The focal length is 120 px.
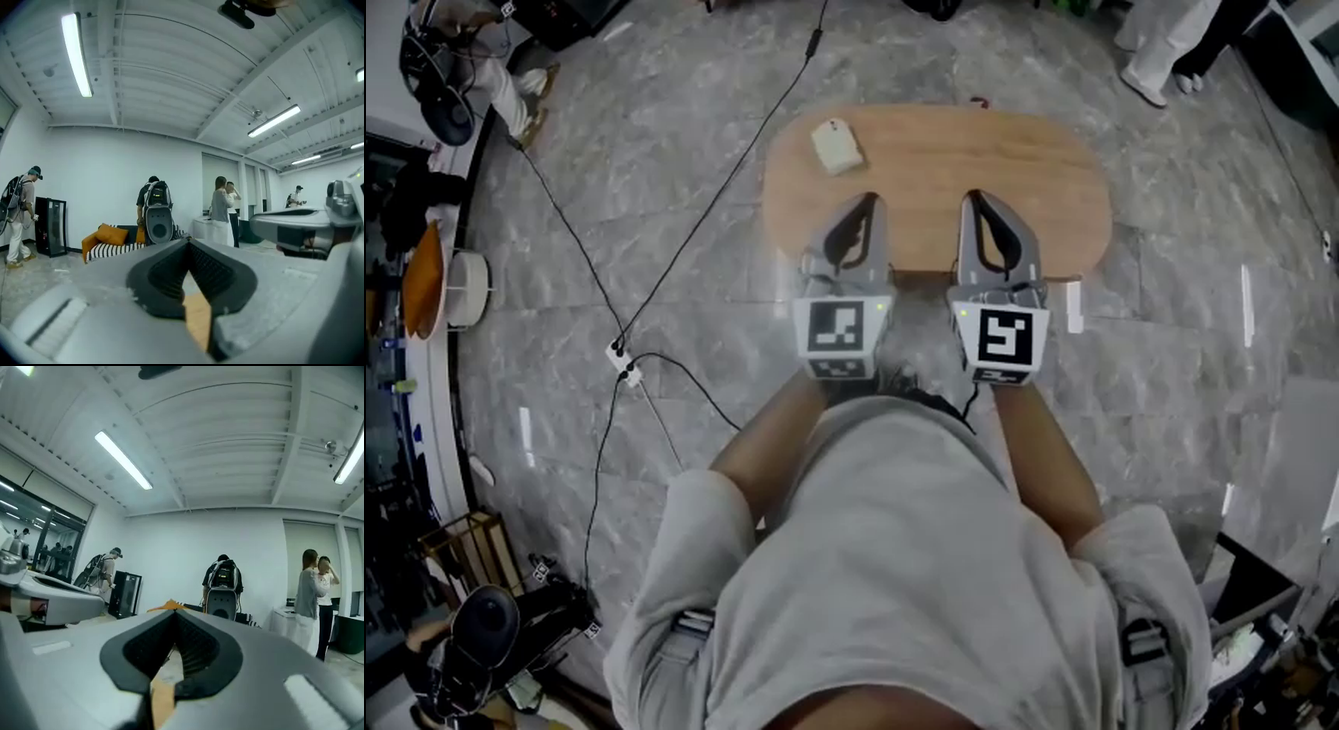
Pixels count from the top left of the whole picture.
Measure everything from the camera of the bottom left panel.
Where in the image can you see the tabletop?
[161,698]

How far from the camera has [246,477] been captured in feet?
5.73

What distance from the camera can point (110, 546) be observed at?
2999 millimetres

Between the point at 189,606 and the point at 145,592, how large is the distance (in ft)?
3.57

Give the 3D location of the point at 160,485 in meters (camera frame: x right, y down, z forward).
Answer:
(-0.444, -1.321, 2.309)

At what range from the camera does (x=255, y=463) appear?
1444mm

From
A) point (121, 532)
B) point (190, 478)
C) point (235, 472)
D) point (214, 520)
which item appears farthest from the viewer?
point (121, 532)

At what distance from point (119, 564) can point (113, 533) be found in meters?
0.93

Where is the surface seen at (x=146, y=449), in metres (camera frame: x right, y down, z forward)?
(-0.501, -1.464, 1.385)

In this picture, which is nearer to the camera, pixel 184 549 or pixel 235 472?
pixel 235 472

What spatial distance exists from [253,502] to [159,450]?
6.548 feet

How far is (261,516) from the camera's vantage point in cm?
216.9

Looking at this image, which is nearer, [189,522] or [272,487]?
[272,487]

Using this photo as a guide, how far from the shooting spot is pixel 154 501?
2836mm

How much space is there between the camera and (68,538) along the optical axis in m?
2.19

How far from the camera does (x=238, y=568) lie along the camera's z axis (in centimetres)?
205.8

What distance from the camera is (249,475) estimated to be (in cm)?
168.7

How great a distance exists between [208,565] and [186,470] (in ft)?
5.93
